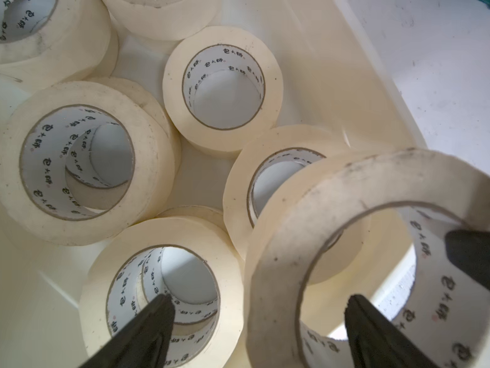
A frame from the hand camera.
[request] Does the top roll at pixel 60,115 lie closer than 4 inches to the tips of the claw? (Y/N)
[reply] N
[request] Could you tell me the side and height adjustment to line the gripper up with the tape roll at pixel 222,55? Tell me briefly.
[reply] Move 1.5 inches left and 4.1 inches up.
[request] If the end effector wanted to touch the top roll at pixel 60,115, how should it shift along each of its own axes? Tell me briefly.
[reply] Move 5.9 inches left, 2.5 inches up and 3.9 inches forward.
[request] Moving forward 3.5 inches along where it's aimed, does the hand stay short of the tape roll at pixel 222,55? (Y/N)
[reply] Y
